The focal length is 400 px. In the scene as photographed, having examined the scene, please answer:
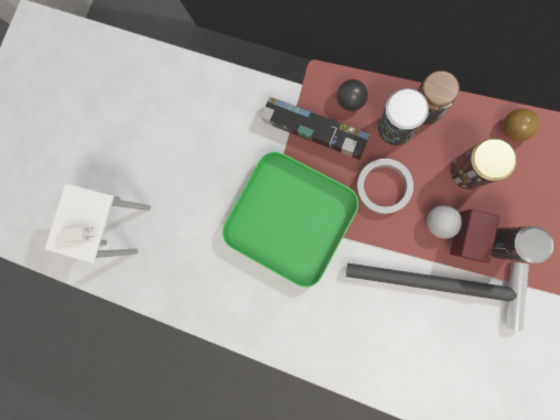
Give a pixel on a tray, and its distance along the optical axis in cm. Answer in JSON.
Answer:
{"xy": [290, 218], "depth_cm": 74.2}

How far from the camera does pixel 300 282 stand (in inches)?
28.65

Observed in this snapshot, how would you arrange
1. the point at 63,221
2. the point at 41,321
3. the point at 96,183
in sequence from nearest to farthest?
the point at 63,221 < the point at 96,183 < the point at 41,321

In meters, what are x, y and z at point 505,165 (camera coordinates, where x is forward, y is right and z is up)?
(0.581, 0.338, 0.066)

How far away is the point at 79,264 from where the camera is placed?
800 mm

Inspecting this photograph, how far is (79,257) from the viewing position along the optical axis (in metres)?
0.64

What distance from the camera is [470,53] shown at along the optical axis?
1.09 meters

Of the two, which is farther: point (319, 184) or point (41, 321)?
point (41, 321)

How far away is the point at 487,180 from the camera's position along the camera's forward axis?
0.59 metres

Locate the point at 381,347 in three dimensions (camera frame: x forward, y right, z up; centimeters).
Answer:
(70.9, 18.0, -24.2)

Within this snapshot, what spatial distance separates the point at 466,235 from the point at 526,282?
0.458ft

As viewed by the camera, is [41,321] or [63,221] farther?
[41,321]

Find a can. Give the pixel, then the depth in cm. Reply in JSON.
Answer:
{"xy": [402, 116], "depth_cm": 60.8}

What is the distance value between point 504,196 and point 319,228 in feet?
1.10

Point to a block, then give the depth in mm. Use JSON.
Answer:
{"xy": [475, 236], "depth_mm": 631}

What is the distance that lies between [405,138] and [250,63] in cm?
105.5

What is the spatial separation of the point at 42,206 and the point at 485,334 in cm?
86.4

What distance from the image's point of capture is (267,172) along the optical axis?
2.473 ft

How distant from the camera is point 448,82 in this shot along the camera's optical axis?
610 mm

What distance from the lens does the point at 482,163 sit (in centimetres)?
58.6
